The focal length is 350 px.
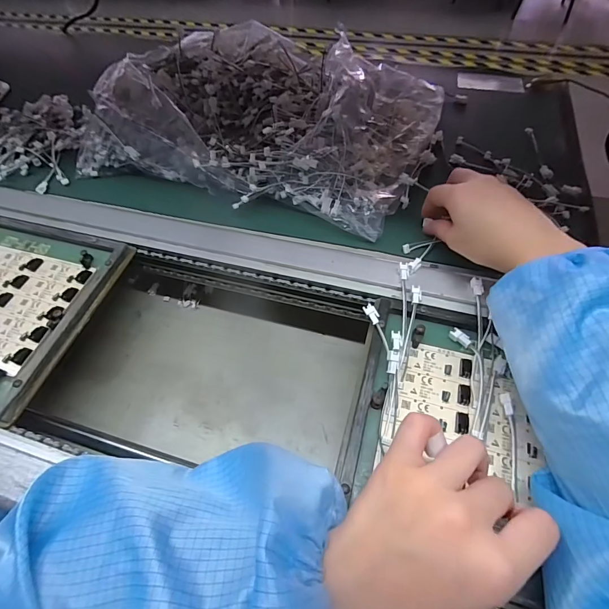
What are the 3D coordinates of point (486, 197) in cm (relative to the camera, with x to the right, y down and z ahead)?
(15.1, -8.9, 29.2)

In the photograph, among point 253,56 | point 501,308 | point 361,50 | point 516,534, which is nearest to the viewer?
point 516,534

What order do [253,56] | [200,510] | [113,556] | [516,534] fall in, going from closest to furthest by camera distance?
[516,534] < [113,556] < [200,510] < [253,56]

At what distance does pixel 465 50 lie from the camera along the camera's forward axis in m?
0.639

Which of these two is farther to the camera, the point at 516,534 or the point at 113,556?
the point at 113,556

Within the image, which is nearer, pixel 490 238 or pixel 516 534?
pixel 516 534

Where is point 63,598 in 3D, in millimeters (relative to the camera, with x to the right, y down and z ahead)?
(-129, 157, 187)

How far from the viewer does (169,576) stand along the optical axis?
18.2cm

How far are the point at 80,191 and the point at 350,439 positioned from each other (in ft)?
1.511

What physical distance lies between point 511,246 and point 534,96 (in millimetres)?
394

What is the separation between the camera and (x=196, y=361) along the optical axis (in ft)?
1.444

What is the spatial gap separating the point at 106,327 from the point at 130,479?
0.944 feet

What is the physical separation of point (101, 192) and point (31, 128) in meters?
0.169

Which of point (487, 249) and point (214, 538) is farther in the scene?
point (487, 249)

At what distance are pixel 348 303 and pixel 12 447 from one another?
0.314 metres

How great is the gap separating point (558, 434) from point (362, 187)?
0.298 meters

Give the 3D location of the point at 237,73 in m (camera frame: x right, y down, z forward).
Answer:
(-0.087, -0.300, 0.455)

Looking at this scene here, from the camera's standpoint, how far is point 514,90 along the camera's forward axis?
1.750ft

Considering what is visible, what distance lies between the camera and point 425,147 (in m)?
0.451

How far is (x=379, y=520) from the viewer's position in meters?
0.184

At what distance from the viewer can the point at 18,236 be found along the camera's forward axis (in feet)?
1.388

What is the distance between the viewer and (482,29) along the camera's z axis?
2.057 metres

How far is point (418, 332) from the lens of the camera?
0.316 m
